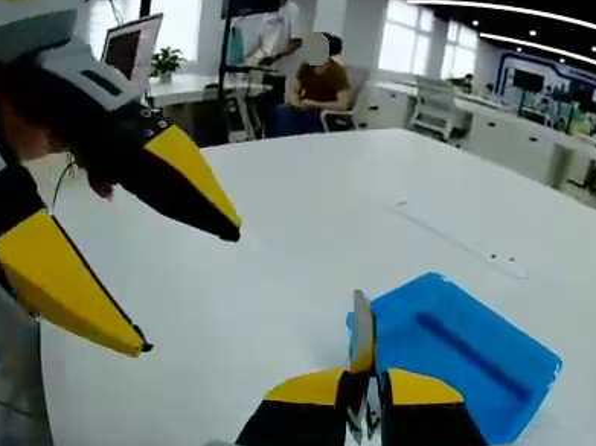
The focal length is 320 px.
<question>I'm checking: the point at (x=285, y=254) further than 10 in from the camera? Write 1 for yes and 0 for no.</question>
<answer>1</answer>
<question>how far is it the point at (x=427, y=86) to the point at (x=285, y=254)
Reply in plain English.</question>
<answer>Straight-line distance, the point at (x=427, y=86) to the point at (x=285, y=254): 2741 mm.</answer>
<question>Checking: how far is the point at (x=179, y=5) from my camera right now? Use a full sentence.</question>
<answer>From the viewpoint of this photo, the point at (x=179, y=5) is 3432 mm away.</answer>
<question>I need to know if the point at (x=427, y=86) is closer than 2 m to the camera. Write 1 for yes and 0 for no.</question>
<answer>0</answer>
